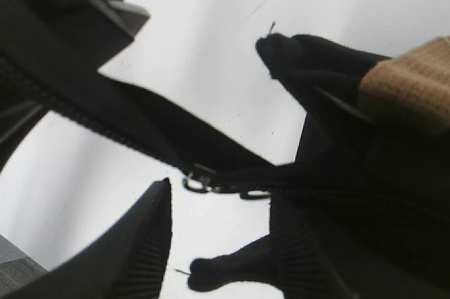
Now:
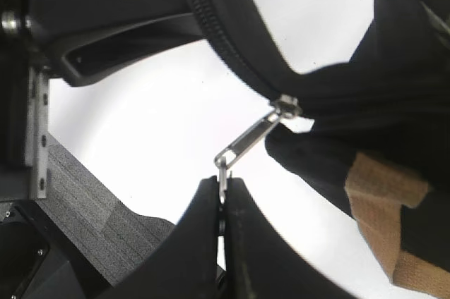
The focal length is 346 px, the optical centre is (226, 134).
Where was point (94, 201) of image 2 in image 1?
hidden
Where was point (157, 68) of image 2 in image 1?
[117, 165]
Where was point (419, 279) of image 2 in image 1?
out of view
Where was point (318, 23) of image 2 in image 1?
[264, 91]
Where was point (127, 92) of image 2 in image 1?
[92, 195]
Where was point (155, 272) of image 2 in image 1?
on the gripper
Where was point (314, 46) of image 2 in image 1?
[265, 114]
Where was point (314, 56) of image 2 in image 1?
[269, 124]
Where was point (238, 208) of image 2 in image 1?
on the gripper
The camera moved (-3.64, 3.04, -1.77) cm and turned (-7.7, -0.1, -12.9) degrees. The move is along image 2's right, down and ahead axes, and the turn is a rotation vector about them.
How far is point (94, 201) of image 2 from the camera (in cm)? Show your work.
In image 1: hidden, so can't triangulate
Depth by eye ≈ 138.2 cm
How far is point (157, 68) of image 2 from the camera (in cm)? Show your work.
In image 1: (117, 165)
Lens distortion: small
Corrected for the turn = (117, 165) rotated by (7.7, 0.1, 12.9) degrees = (119, 94)
Shift in x = 119 − 157 = -38 px
Pixels from centre = 119 − 226 = -107 px
Depth = (focal length × move right − pixels from centre × move ahead) ÷ shift = (346 × (-3.64) − (-107) × (-1.77)) ÷ (-38) = (-1259.44 − 189.39) ÷ (-38) = -1448.83 ÷ (-38) = 38.1 cm
